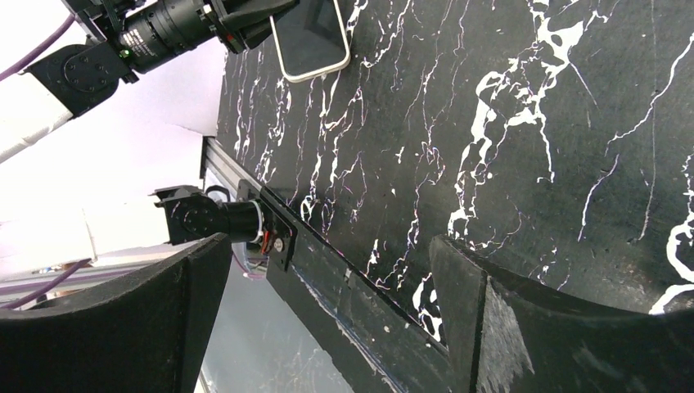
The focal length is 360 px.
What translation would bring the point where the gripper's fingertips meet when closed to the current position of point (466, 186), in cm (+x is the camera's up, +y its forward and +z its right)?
(2.8, 12.4, 10.0)

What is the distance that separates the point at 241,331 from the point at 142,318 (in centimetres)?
61.6

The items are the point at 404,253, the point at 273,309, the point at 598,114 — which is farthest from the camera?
the point at 273,309

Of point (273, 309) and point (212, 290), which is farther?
point (273, 309)

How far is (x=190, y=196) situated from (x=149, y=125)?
0.313 m

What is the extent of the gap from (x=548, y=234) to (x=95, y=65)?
0.432 metres

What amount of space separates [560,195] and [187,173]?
730mm

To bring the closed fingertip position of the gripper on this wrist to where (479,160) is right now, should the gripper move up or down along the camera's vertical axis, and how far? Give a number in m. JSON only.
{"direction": "up", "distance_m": 0.047}

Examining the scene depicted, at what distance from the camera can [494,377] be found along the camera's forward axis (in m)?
0.087

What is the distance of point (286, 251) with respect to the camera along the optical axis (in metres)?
0.496

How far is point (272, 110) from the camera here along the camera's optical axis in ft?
1.729

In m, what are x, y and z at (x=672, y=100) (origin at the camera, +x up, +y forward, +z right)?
(0.051, 0.179, 0.166)

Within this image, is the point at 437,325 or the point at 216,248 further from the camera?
the point at 437,325

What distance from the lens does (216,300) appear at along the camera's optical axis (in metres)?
0.133

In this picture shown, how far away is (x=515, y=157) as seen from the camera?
24.3 cm

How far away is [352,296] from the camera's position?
391mm

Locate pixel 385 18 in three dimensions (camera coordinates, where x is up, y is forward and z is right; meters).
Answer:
(0.173, 0.337, 0.037)

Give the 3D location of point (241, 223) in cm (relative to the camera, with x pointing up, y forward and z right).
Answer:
(-3.3, 50.8, -15.2)

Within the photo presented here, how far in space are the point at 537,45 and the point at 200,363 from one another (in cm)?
25.9

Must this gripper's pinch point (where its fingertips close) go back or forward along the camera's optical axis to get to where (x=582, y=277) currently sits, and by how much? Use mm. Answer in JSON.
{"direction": "forward", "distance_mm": 63}

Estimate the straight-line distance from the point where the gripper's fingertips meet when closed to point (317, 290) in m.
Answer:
0.312

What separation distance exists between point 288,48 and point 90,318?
14.95 inches

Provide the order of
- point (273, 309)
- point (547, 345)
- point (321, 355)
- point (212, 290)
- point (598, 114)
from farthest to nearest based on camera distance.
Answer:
1. point (273, 309)
2. point (321, 355)
3. point (598, 114)
4. point (212, 290)
5. point (547, 345)

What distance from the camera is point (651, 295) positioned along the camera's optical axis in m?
0.187

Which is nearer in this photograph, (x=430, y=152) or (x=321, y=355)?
(x=430, y=152)

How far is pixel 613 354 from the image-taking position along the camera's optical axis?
52 mm

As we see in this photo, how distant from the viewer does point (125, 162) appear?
685 millimetres
